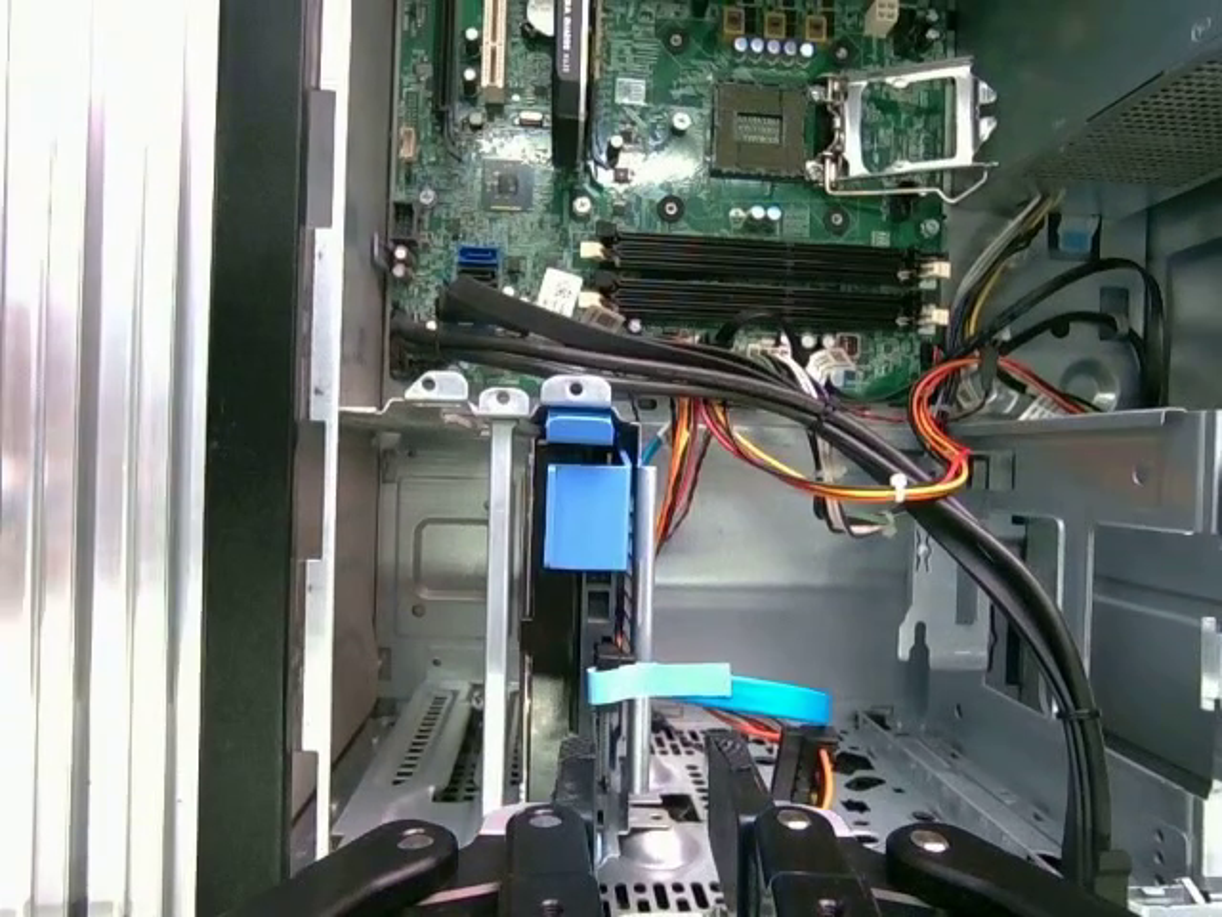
the small square chip at pixel (506, 180) width, estimated (millimetres)	21
the white sticker at pixel (562, 287) depth (millimetres)	258
measured depth of the small square chip at pixel (506, 180) (millimetres)	324
